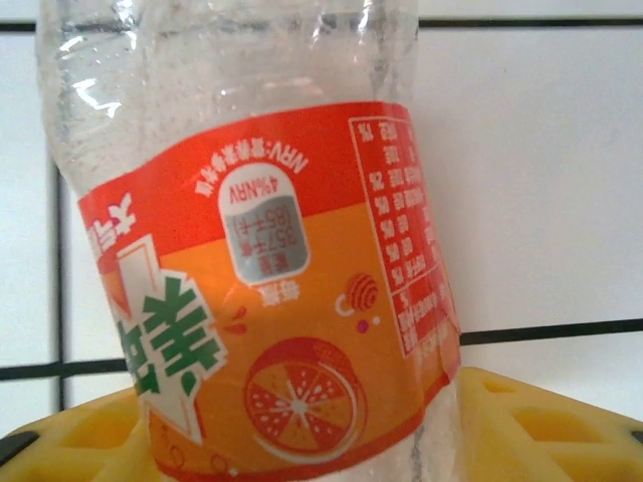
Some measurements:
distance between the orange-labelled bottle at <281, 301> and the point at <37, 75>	113 millimeters
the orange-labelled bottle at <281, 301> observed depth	52 millimeters
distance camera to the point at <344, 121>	57 millimeters
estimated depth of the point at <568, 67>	129 millimeters
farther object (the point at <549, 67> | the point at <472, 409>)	the point at <549, 67>
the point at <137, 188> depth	54 millimeters
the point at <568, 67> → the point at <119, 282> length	146 millimeters
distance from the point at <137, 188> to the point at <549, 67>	134 millimeters
